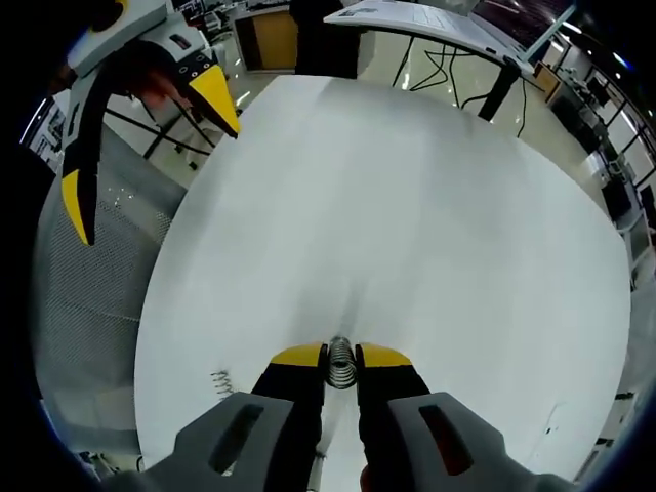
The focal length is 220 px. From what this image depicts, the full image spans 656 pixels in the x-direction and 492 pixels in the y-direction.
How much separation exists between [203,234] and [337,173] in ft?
0.51

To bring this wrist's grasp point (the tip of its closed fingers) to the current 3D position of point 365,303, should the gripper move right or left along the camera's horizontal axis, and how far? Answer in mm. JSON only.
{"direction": "right", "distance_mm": 20}

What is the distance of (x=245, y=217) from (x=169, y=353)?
169 millimetres

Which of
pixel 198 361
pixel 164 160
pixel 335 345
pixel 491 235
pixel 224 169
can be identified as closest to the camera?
pixel 335 345

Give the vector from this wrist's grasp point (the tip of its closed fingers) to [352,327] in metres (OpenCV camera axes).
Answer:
(0.009, 0.002, 0.046)

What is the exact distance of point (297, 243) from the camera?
0.19m

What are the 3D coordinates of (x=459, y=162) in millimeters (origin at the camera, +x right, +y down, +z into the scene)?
(156, -112, 227)

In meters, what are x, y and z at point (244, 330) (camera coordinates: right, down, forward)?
(-0.081, 0.070, 0.170)

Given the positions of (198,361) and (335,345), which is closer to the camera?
(335,345)

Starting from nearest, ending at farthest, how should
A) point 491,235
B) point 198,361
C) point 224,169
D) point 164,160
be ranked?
1. point 198,361
2. point 491,235
3. point 224,169
4. point 164,160

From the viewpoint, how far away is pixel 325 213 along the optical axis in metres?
0.20

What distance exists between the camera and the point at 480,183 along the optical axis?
0.715 feet

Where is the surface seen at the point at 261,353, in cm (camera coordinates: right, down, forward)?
(-6.4, 8.8, 16.4)

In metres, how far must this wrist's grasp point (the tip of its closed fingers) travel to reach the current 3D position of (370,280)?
0.07

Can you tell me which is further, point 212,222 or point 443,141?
point 443,141

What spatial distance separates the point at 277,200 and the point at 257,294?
0.09 m

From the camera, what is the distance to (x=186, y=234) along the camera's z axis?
198 millimetres

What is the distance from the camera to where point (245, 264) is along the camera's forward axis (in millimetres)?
188

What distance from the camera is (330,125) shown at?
242 mm

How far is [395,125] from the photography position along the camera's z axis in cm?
24.4

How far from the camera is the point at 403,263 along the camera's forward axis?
0.19 m

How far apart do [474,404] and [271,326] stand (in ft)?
0.70

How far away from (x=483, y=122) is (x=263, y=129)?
354mm

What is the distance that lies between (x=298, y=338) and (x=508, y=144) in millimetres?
422

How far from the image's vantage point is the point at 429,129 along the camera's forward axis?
0.802 feet

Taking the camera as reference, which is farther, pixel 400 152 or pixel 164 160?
pixel 164 160

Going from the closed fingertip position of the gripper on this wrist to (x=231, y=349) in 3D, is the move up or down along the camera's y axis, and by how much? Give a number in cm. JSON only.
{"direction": "down", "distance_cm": 2.6}
